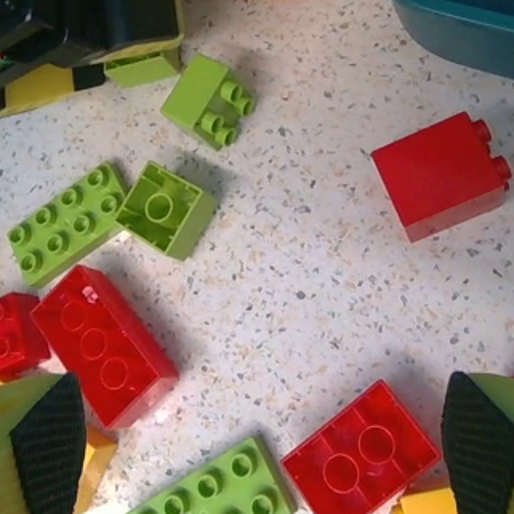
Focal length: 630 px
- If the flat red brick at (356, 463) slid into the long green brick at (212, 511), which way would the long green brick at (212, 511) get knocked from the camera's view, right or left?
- left
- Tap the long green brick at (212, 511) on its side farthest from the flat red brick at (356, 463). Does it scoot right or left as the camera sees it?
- right
